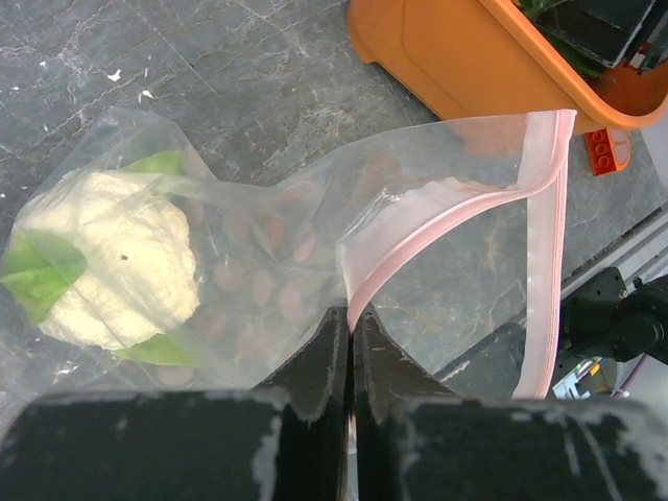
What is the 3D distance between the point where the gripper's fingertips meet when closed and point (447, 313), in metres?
0.321

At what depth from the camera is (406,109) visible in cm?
45.3

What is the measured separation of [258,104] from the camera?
39.5 centimetres

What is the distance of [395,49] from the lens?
1.256ft

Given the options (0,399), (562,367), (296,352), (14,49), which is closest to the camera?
(296,352)

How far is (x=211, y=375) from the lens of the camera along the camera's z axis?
1.151 feet

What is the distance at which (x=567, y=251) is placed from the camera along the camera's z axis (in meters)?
0.523

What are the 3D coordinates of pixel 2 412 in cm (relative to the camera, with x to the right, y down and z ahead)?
(-21.9, 10.7, 30.7)

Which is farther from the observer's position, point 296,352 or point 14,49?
point 14,49

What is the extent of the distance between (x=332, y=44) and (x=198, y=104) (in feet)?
0.470

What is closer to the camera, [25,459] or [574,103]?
[25,459]

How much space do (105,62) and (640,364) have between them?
0.661 metres

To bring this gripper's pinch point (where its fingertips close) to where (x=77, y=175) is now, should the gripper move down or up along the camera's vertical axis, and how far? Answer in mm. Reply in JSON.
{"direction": "up", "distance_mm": 72}

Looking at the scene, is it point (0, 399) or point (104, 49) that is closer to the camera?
point (0, 399)

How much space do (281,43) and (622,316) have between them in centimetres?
41.0

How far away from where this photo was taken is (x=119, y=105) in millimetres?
352

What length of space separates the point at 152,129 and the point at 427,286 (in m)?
0.280

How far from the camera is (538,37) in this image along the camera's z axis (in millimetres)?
294

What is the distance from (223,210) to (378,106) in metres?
0.185

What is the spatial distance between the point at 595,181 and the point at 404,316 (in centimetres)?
33.0

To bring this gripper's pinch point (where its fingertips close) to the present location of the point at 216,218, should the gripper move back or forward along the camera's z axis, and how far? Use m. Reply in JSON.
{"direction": "forward", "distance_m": 0.216}

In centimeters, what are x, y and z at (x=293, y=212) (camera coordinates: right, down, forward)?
(-3.4, -3.3, 39.2)

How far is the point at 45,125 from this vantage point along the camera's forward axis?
1.091 ft

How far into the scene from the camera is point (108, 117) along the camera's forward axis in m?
0.349

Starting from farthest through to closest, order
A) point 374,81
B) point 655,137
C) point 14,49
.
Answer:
1. point 655,137
2. point 374,81
3. point 14,49

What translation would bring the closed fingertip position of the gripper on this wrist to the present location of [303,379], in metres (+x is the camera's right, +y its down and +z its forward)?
(-0.012, 0.005, -0.065)

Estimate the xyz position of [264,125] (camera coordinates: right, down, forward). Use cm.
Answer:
(-6.0, -10.8, 39.5)
